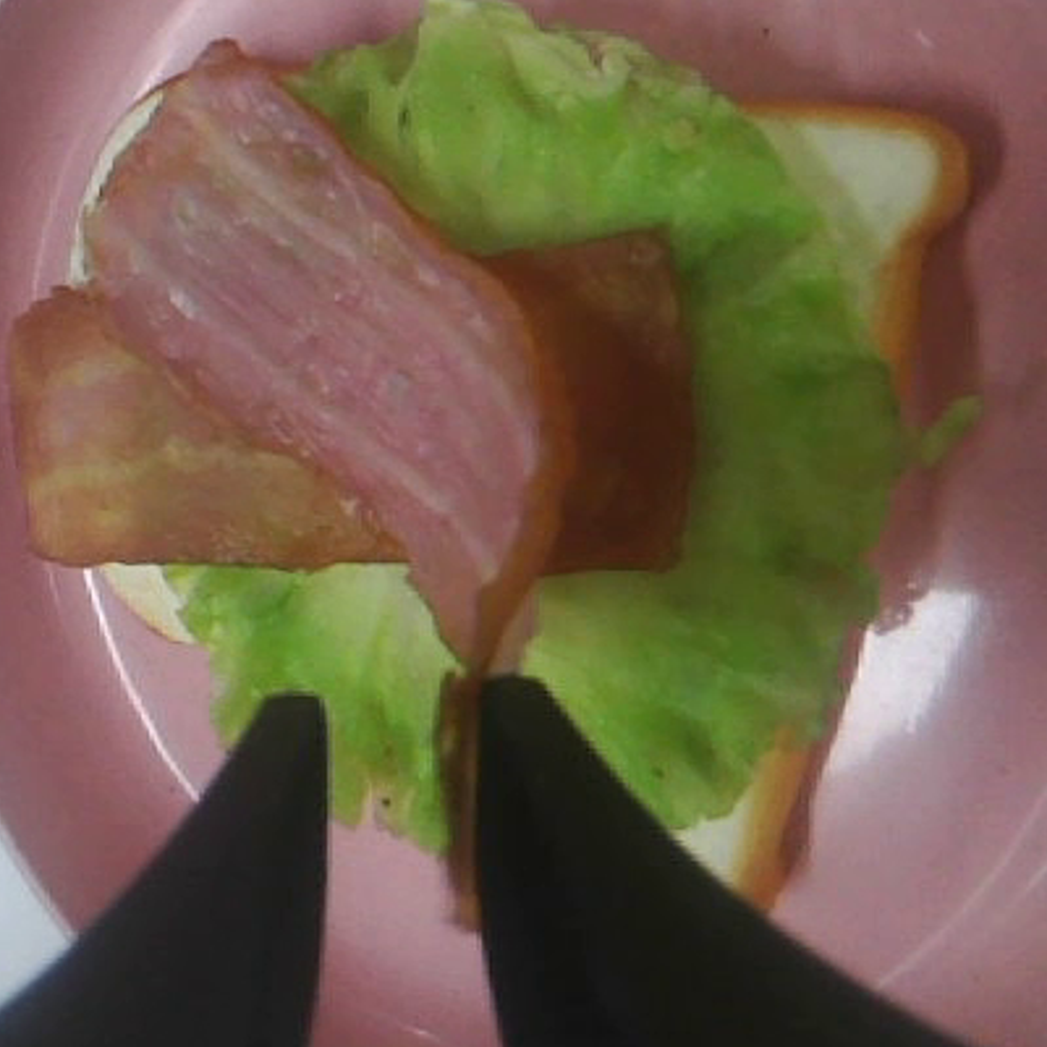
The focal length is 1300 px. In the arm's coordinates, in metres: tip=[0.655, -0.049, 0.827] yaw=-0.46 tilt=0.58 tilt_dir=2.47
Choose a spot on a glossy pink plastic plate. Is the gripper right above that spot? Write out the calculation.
Glossy pink plastic plate: pixel (1009, 867)
Where the gripper would land: (608, 597)
Offset right in the picture ≈ 0.048 m
Offset up in the picture ≈ -0.031 m
Picture right, in the arm's axes = (cos(yaw), sin(yaw)) = (cos(-0.46), sin(-0.46)) = (0.896, -0.444)
Picture up, in the arm's axes = (-sin(yaw), cos(yaw)) = (0.444, 0.896)
Move = offset right · picture right + offset up · picture up = 0.048 · (0.896, -0.444) + (-0.031) · (0.444, 0.896) = (0.029, -0.049) m
New position = tip + move = (0.655, -0.049) + (0.029, -0.049) = (0.684, -0.098) m
Length of the move = √(0.029² + (-0.049)²) = 0.057 m
Lined up (within 0.02 m)? 0.057 ≥ 0.02, so no
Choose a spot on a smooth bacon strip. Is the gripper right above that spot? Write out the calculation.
Smooth bacon strip: pixel (263, 268)
Where the gripper would land: (608, 597)
Offset right in the picture ≈ -0.052 m
Offset up in the picture ≈ 0.039 m
Picture right, in the arm's axes = (cos(yaw), sin(yaw)) = (cos(-0.46), sin(-0.46)) = (0.896, -0.444)
Picture up, in the arm's axes = (-sin(yaw), cos(yaw)) = (0.444, 0.896)
Move = offset right · picture right + offset up · picture up = -0.052 · (0.896, -0.444) + 0.039 · (0.444, 0.896) = (-0.029, 0.058) m
New position = tip + move = (0.655, -0.049) + (-0.029, 0.058) = (0.626, 0.009) m
Length of the move = √((-0.029)² + 0.058²) = 0.065 m
Lined up (within 0.02 m)? 0.065 ≥ 0.02, so no
